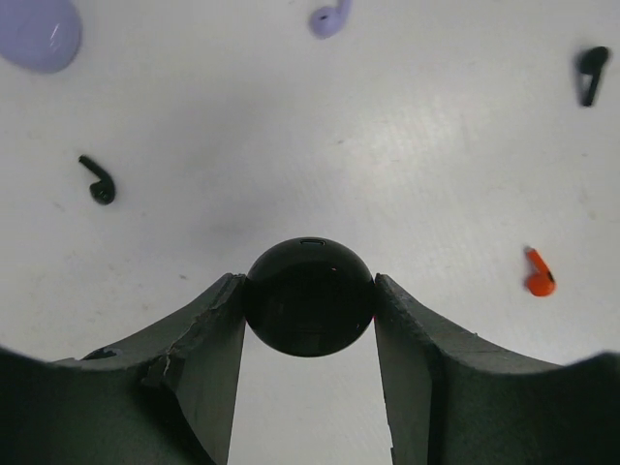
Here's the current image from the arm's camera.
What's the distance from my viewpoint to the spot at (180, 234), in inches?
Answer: Maybe 9.7 inches.
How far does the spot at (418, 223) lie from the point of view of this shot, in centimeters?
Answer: Around 24.6 centimeters.
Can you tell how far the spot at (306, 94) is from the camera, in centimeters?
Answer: 22.8 centimeters or so.
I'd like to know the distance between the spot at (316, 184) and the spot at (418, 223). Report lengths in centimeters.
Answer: About 7.1 centimeters.
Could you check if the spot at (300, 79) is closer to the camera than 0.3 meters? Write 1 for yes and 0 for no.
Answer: 1
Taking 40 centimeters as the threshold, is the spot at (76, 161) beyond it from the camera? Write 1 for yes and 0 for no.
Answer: 0
